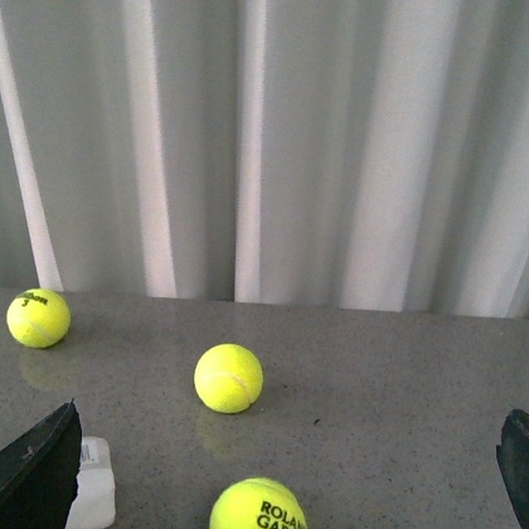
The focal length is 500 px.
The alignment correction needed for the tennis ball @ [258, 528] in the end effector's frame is 0.1in right and 8.7in down.
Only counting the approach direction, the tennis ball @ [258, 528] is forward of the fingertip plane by 5.4in.
